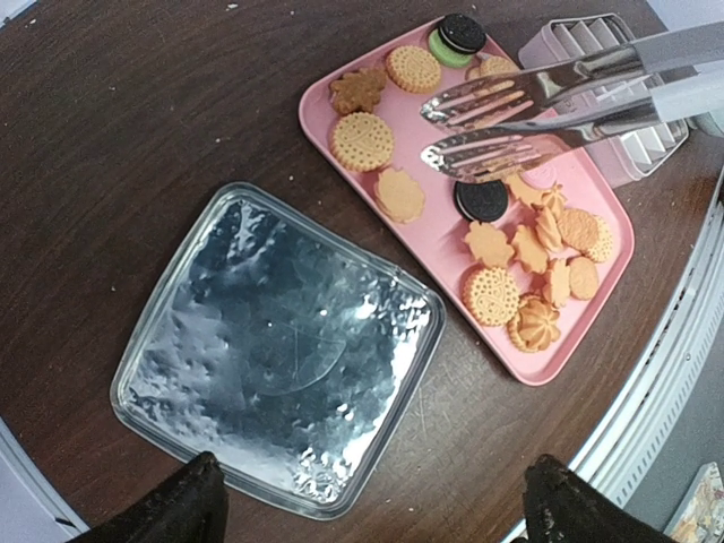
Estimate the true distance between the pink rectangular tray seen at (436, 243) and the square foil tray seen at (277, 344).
About 13.7 cm
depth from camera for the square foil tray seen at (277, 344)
About 24.9 cm
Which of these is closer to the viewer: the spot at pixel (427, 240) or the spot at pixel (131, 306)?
The spot at pixel (131, 306)
